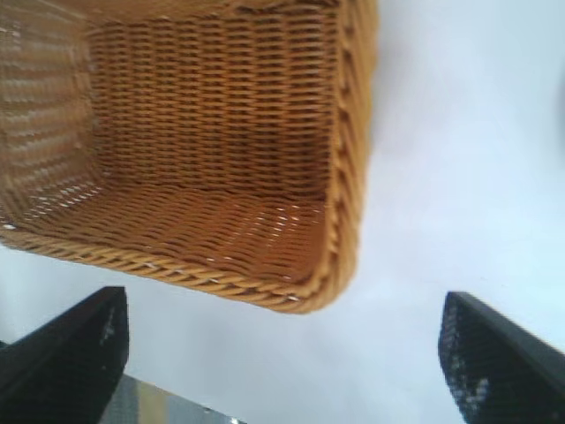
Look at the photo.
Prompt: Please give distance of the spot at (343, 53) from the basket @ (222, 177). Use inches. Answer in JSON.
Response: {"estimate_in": 6.3}

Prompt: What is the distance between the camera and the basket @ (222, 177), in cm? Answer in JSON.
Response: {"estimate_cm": 31.7}

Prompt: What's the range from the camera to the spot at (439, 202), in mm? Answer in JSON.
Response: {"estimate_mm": 258}

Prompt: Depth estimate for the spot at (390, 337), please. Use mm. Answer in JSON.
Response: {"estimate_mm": 290}

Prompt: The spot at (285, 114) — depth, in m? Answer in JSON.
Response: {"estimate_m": 0.286}

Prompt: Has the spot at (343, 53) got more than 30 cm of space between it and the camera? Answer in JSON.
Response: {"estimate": false}

